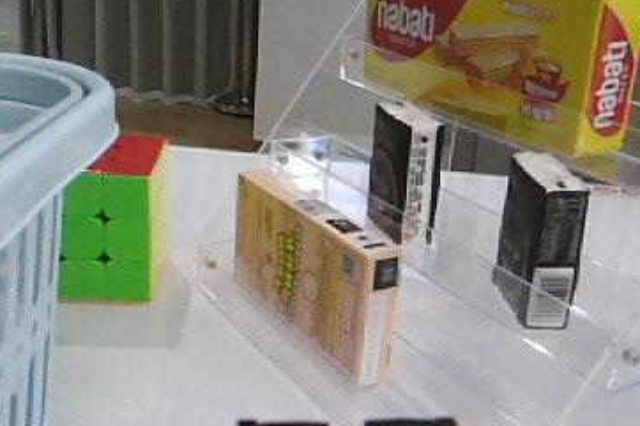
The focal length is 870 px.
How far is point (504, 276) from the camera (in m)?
0.426
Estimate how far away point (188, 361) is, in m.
0.519
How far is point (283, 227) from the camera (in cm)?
53.8
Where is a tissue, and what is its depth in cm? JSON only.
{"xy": [543, 237], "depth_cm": 40.5}
